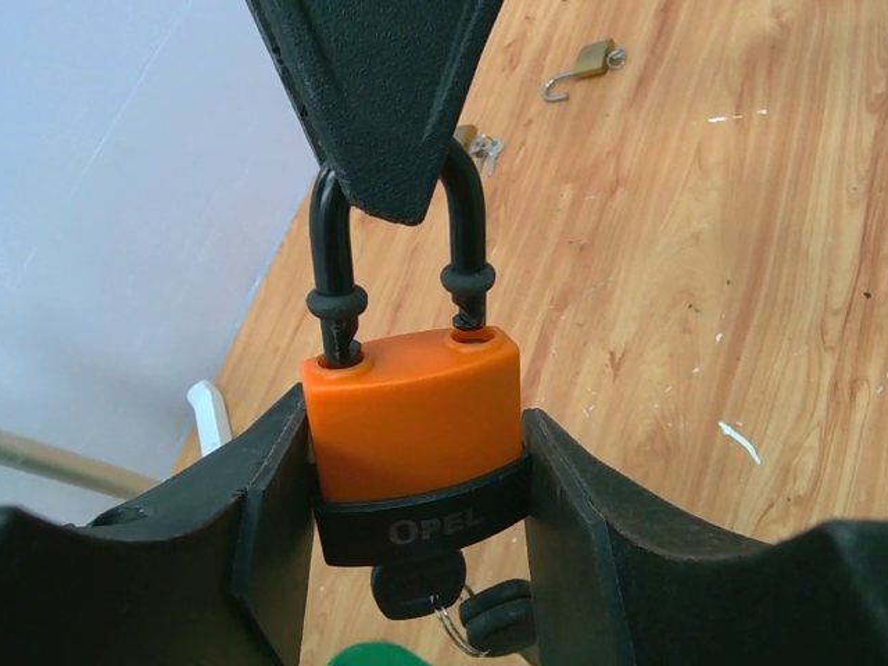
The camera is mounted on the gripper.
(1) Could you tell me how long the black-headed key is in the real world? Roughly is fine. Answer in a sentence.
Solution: Measured along its longest side, the black-headed key is about 2 cm.
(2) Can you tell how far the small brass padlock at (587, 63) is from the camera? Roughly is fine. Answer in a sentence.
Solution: The camera is separated from the small brass padlock at (587, 63) by 58 cm.
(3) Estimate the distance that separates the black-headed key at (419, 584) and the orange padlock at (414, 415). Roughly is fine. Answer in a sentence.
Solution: The segment joining the black-headed key and the orange padlock at (414, 415) has a length of 4 cm.
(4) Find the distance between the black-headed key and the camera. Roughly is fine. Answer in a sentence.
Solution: The black-headed key sits 12 cm from the camera.
